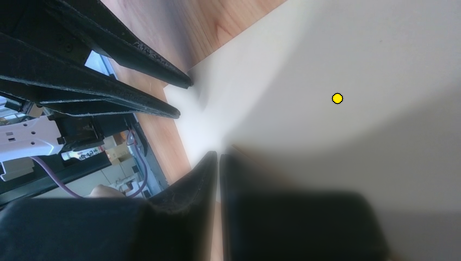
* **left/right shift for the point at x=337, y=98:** Right 3.9 cm.
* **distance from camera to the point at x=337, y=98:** 7.1 cm.
